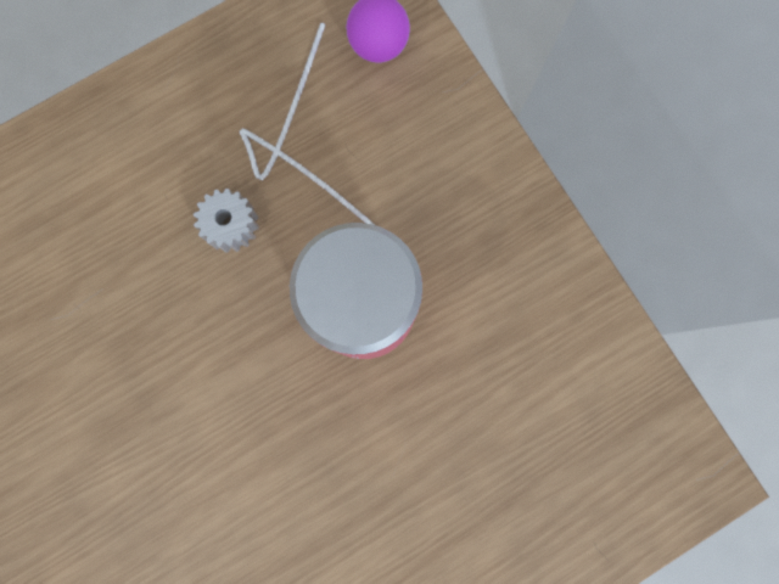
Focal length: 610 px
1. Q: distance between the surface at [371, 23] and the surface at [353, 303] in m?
0.22 m.
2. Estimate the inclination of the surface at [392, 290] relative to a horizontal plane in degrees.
0°.
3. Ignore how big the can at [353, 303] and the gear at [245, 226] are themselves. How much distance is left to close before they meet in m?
0.06 m.
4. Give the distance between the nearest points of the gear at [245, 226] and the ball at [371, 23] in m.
0.14 m.
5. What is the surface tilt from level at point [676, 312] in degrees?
90°.
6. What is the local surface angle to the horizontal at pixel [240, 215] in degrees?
0°.
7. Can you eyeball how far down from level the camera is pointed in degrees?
82°.
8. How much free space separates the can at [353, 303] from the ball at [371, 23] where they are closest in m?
0.14 m.
